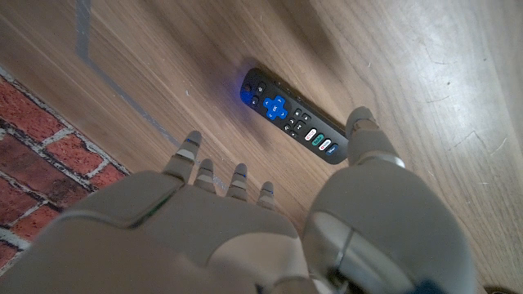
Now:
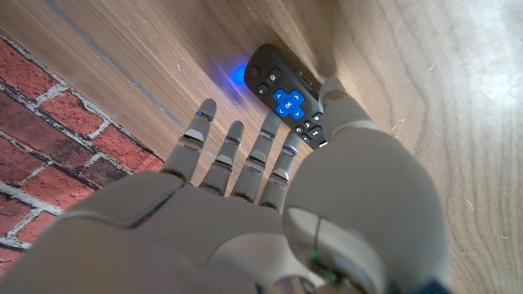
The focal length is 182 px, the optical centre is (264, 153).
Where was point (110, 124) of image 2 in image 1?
[109, 163]
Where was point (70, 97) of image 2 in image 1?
[75, 139]
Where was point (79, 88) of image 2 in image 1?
[85, 130]
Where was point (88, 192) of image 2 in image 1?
hidden
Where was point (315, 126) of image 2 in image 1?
[298, 121]
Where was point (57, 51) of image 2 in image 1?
[74, 96]
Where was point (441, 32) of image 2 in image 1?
[368, 41]
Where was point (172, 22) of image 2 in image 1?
[185, 58]
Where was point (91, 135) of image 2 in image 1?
[90, 174]
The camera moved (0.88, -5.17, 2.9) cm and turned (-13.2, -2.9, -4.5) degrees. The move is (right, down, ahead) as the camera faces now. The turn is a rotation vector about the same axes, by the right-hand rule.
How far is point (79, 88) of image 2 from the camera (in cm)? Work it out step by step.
In image 1: (85, 130)
Lens distortion: small
Corrected for the turn = (85, 130) rotated by (13.2, 2.9, 4.5) degrees = (95, 73)
Parallax in x = 95 − 79 = 16 px
Pixels from centre = 95 − 264 = -169 px
Depth = (focal length × move right − pixels from centre × move ahead) ÷ parallax = (182 × 0.88 − (-169) × 2.9) ÷ 16 = (160.16 − (-490.1)) ÷ 16 = 650.26 ÷ 16 = 40.6 cm
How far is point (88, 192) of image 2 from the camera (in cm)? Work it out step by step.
In image 1: hidden, so can't triangulate
Estimated depth ≈ 41.1 cm
